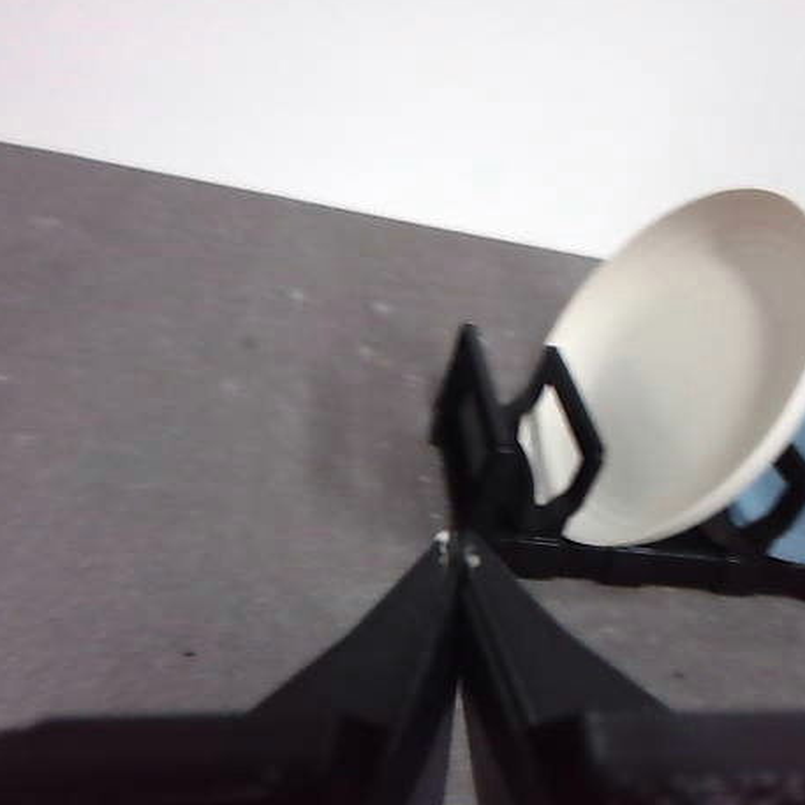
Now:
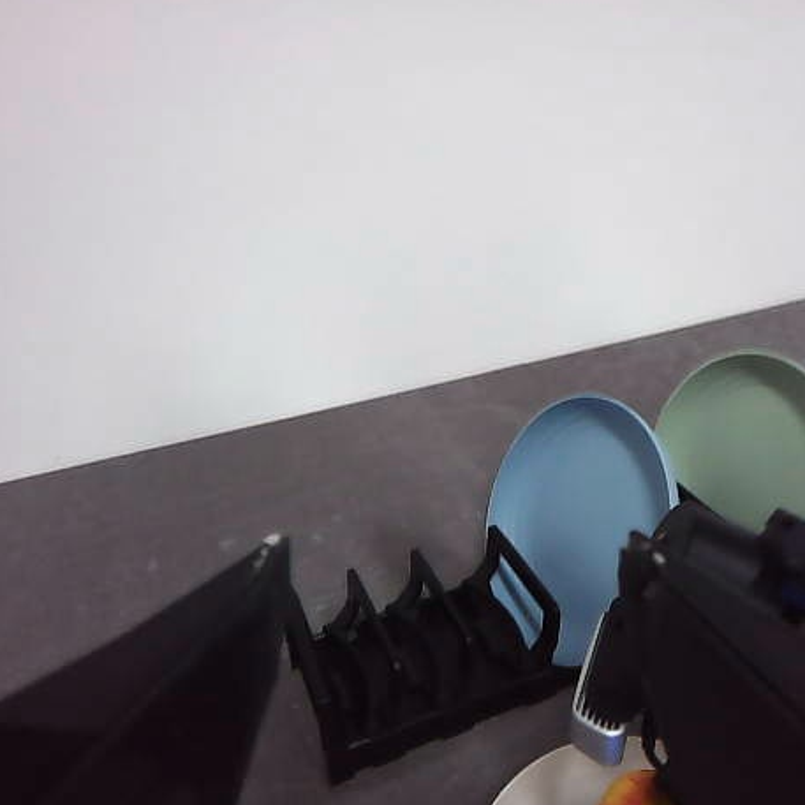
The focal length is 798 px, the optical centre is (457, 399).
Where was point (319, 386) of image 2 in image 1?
[520, 212]
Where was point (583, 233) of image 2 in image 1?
out of view
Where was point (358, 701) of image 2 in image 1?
[519, 499]
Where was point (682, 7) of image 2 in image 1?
out of view
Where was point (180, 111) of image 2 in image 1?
out of view
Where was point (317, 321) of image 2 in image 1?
[553, 131]
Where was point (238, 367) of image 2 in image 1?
[448, 149]
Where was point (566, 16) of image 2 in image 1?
out of view
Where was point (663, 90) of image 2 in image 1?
out of view
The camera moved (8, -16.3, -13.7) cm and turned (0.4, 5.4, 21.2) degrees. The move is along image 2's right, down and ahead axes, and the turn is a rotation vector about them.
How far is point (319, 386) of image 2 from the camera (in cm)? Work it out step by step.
Same point in image 1: (520, 212)
Lens distortion: small
With the camera's turn undone = (520, 212) rotated by (-0.4, -5.4, -21.2) degrees = (376, 221)
Shift in y = 221 - 386 = -165 px
Pixels from centre = 221 - 399 = -178 px
Depth = (focal length * move down - pixels from centre * move ahead) / shift = (798 * (-16.3) - (-178) * (-13.7)) / (-165) = (-13007.4 - 2438.6) / (-165) = -15446 / (-165) = 93.6 cm
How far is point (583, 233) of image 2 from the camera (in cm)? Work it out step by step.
Same point in image 1: out of view, so can't triangulate
Depth ~ 97.5 cm
